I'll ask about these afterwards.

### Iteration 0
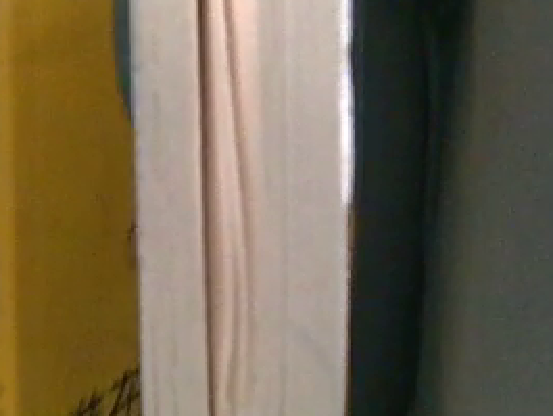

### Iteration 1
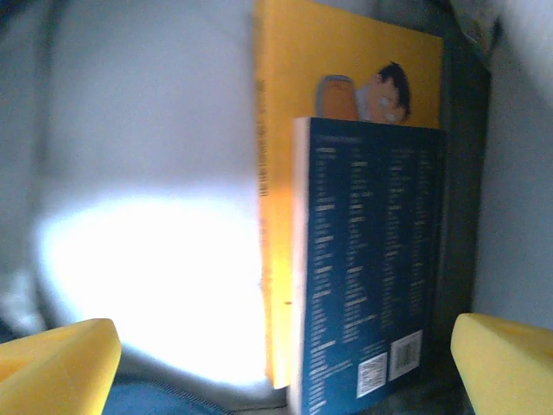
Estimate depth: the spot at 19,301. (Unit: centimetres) 15.6
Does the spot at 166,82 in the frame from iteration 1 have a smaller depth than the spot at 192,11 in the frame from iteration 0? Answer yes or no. no
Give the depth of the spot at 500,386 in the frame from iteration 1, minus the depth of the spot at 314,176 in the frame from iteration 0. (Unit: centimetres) 2.1
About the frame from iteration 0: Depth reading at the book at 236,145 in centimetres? 5.3
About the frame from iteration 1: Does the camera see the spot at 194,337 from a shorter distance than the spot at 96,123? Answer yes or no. no
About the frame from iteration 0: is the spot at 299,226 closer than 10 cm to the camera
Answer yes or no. yes
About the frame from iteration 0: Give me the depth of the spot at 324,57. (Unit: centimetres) 5.3
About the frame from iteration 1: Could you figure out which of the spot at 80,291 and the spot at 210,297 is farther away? spot at 210,297
